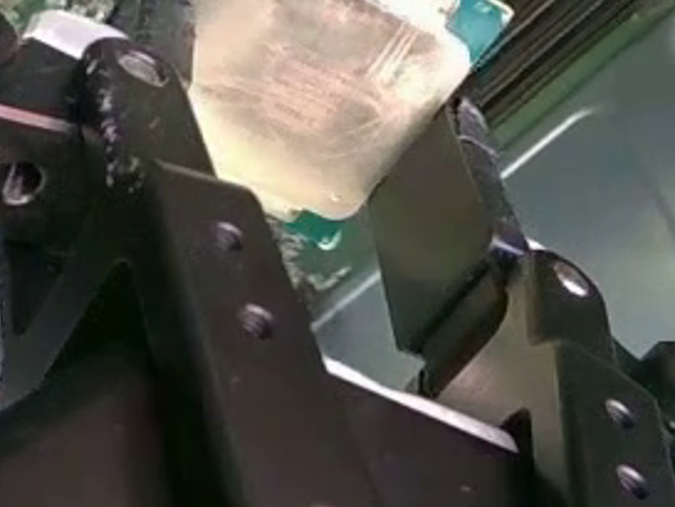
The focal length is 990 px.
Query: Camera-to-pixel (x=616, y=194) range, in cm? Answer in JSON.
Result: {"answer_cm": 25.4}
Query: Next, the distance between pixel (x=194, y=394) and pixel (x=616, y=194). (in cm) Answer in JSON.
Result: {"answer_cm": 20.0}
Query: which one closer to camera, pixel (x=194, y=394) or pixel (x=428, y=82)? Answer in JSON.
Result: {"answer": "pixel (x=194, y=394)"}
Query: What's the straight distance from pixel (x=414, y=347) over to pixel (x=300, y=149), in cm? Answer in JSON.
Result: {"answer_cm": 3.7}
